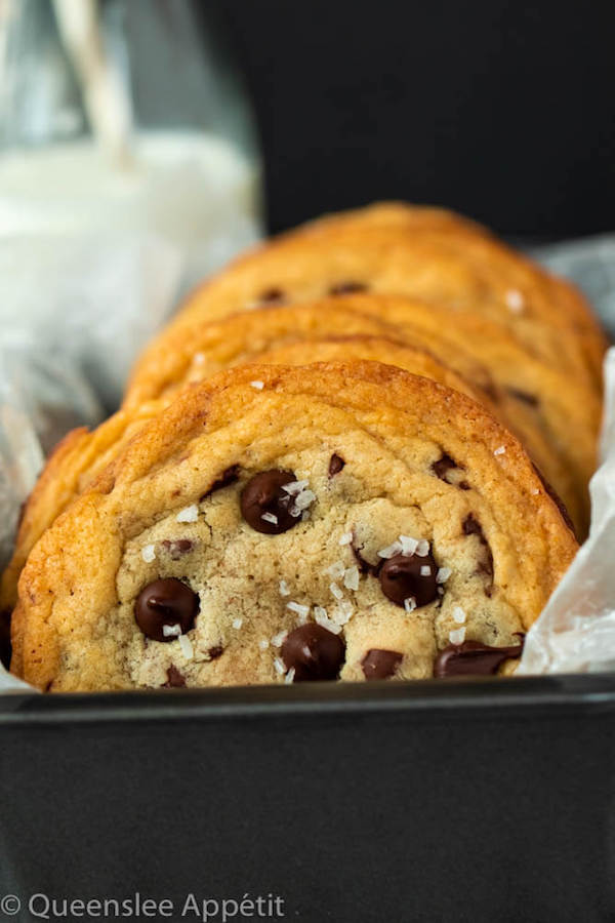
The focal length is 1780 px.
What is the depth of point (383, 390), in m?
0.316
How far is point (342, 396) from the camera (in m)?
0.315
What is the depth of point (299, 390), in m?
0.316
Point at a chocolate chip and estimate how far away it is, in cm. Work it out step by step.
Location: (473, 658)
Endpoints: (434, 665), (522, 650)
Size in pixels = √((522 - 434)² + (665 - 650)²) = 89 px
True size ≈ 1.5 cm
Depth = focal length · true size / size in pixels = 1780 · 1.5 / 89 = 30.0 cm
